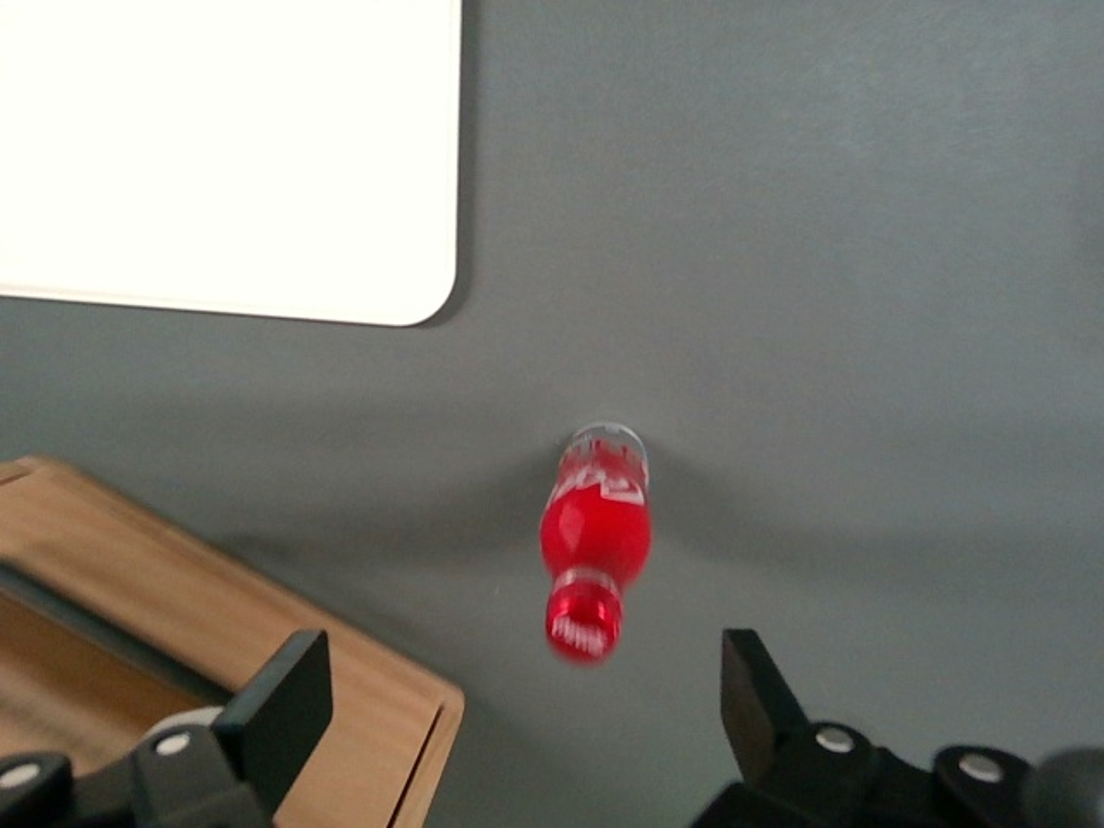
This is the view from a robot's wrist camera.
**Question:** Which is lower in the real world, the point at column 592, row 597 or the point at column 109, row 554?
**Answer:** point at column 109, row 554

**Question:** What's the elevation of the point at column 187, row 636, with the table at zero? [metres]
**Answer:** 0.074

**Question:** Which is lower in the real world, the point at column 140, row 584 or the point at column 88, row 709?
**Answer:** point at column 140, row 584

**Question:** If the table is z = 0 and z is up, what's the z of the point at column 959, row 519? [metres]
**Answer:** 0.000

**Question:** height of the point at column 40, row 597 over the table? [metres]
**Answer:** 0.118

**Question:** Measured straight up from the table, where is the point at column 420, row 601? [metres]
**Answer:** 0.000

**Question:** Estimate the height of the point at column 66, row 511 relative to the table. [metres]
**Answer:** 0.034

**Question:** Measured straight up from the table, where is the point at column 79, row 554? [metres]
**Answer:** 0.058

